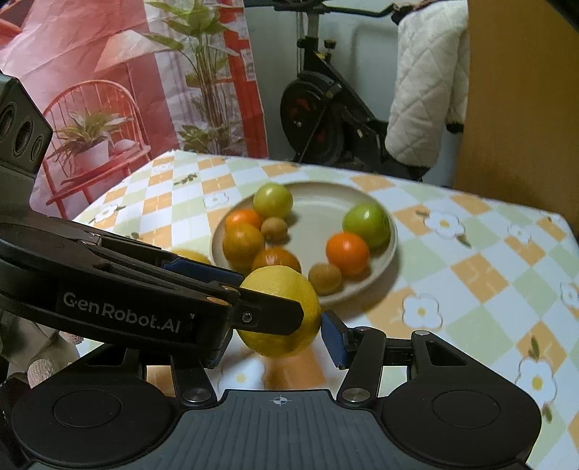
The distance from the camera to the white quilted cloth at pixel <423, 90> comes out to 0.501 metres.
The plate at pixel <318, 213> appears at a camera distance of 0.326 metres.
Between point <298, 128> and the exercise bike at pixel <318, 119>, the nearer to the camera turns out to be the exercise bike at pixel <318, 119>.
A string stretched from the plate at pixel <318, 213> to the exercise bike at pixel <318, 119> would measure 0.971 metres.
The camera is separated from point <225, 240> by 0.270 metres.
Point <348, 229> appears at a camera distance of 0.263 metres.
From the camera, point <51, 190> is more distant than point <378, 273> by 0.497 metres.
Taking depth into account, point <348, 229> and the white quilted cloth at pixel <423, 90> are 0.527 metres apart.
